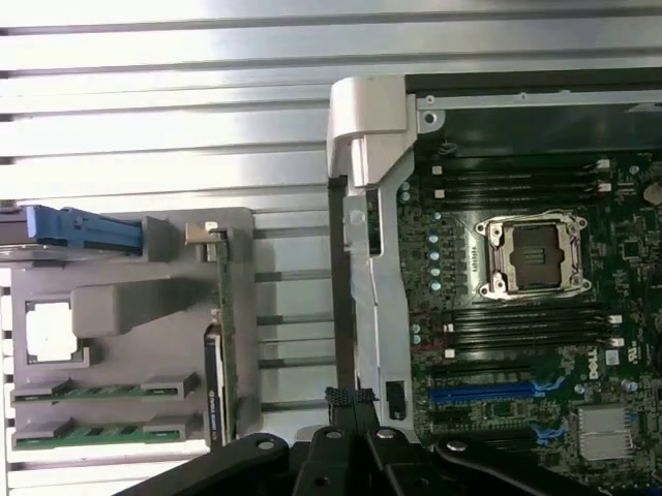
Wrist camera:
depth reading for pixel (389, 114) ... 21.0 centimeters
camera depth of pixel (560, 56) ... 38.5 centimeters
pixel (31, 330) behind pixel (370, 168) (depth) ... 13.5 centimeters
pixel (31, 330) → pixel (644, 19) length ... 63.4 centimeters
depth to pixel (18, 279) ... 36.4 centimeters
